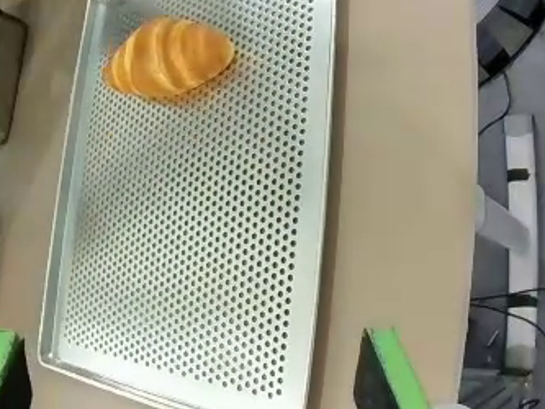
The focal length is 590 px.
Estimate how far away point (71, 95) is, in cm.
63.6
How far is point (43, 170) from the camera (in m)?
0.64
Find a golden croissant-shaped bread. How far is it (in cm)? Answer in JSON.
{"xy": [171, 53], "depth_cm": 47.7}
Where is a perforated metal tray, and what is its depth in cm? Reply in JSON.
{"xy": [185, 249], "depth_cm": 48.0}
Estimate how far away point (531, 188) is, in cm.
99.8
